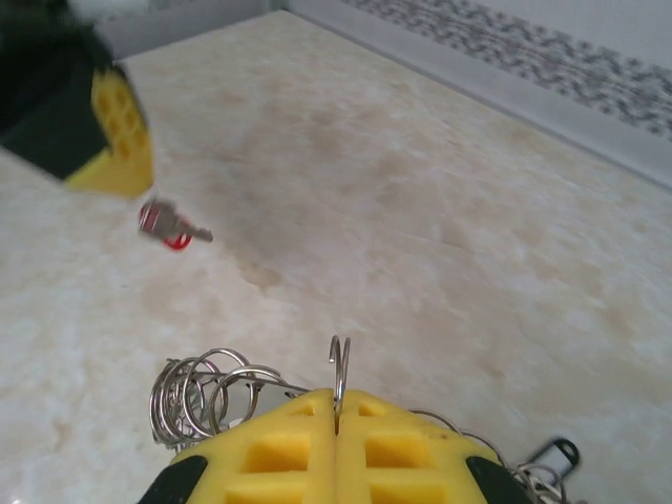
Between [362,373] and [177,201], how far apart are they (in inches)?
10.94

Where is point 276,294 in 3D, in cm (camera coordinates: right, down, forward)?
(-5.4, 3.5, 37.7)

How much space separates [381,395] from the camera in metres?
0.32

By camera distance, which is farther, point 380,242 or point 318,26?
point 318,26

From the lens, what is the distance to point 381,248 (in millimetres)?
415

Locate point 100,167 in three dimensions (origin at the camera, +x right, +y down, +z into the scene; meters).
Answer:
(-0.121, -0.045, 0.209)

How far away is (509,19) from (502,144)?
0.583 feet

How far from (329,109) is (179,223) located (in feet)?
1.23

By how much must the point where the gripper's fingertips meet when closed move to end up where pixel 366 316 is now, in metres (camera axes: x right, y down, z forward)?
(0.026, 0.018, 0.271)

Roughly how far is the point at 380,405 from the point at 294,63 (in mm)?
684

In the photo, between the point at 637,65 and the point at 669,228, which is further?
the point at 637,65

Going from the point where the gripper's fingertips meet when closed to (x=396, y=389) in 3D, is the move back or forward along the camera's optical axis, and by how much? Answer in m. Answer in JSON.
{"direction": "forward", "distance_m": 0.229}

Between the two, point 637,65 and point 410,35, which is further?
point 410,35

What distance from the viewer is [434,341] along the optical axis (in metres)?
0.35

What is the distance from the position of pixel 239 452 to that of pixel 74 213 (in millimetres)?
462

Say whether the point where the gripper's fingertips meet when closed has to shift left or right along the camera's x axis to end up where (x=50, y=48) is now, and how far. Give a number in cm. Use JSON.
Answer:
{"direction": "left", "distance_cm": 13.0}

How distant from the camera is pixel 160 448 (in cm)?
28.9

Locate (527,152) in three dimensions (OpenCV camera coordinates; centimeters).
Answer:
(24.5, -13.3, 52.5)

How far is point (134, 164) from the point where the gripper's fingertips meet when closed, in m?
0.20

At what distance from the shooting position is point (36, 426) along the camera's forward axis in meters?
0.30

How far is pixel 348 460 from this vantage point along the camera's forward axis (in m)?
0.06

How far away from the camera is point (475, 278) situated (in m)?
0.39

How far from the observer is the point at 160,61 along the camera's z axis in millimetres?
667

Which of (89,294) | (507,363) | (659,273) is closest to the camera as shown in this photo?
(507,363)

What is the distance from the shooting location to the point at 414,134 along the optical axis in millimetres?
545

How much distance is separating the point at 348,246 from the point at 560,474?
254 millimetres

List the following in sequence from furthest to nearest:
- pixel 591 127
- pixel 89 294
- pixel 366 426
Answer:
1. pixel 591 127
2. pixel 89 294
3. pixel 366 426
